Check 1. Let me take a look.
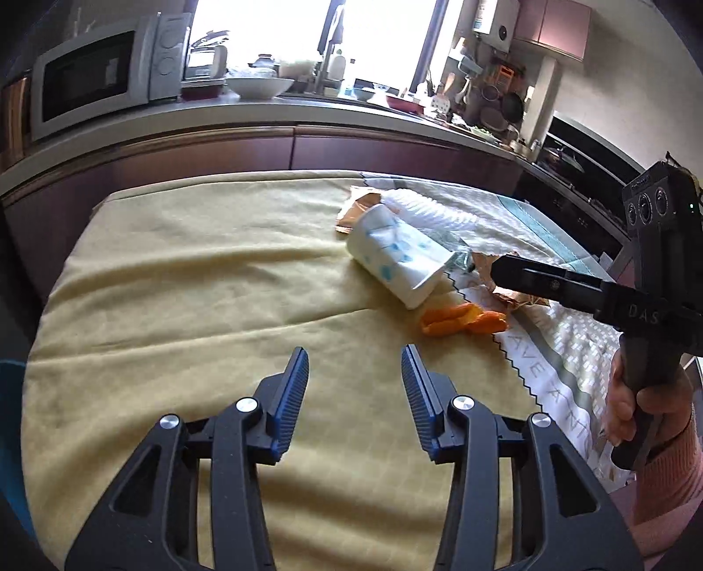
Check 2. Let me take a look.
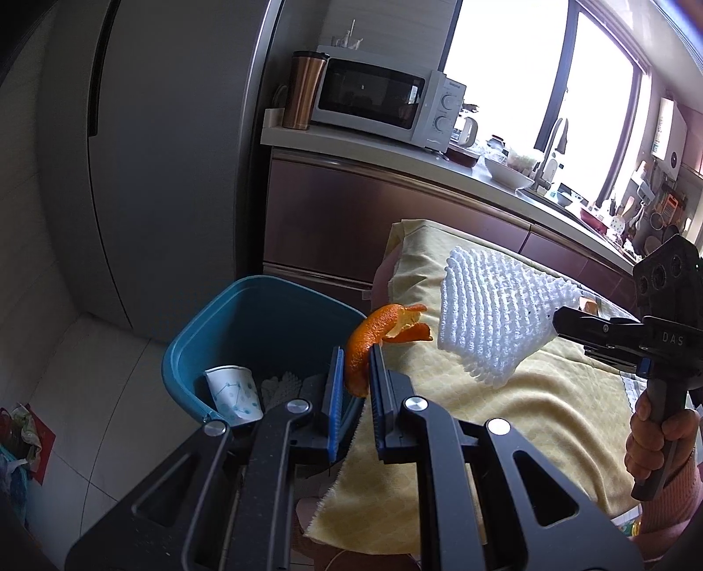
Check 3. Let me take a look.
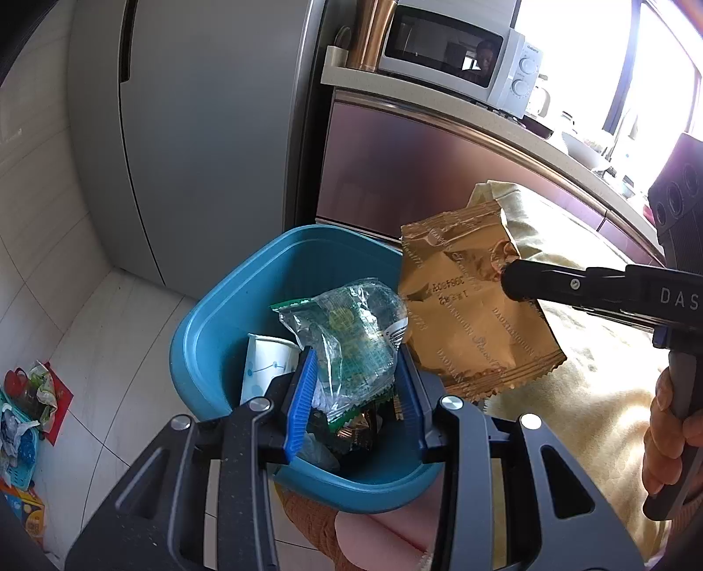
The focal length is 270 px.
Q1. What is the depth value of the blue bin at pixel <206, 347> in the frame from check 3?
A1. The blue bin at pixel <206, 347> in the frame from check 3 sits about 170 millimetres away.

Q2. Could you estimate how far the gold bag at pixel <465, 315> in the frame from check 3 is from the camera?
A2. I'd say 126 millimetres.

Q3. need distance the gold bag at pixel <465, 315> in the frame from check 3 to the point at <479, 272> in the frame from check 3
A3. Best guess: 24 millimetres.

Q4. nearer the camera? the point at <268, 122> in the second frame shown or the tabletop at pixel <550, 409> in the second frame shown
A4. The tabletop at pixel <550, 409> in the second frame shown, I think.

